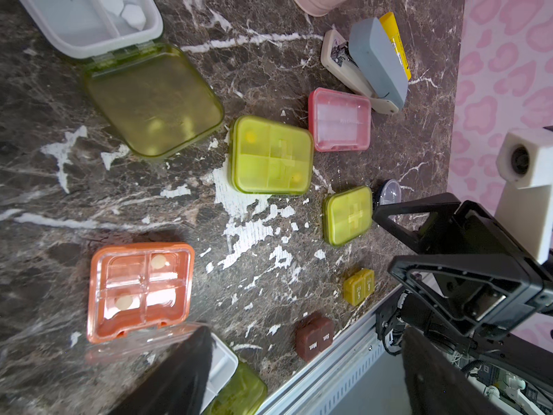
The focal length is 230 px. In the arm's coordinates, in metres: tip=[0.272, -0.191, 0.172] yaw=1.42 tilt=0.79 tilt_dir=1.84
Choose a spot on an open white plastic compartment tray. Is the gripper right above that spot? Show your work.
Open white plastic compartment tray: pixel (71, 21)
Going straight down, the gripper lands at: (192, 246)
Error right in the image ~ -0.056 m
Error up in the image ~ 0.146 m
Image right, in the arm's axes = (cos(yaw), sin(yaw)) = (cos(1.42), sin(1.42)) = (0.150, 0.989)
Image up, in the arm's axes = (-sin(yaw), cos(yaw)) = (-0.989, 0.150)
Move = error right * image right + error up * image up = -0.056 * (0.150, 0.989) + 0.146 * (-0.989, 0.150) = (-0.153, -0.033) m
Goal = tip + move = (0.272, -0.191) + (-0.153, -0.033) = (0.119, -0.224) m
Distance to move = sqrt((-0.153)**2 + (-0.033)**2) = 0.157 m
Lined up (within 0.02 m)? 0.157 >= 0.02, so no
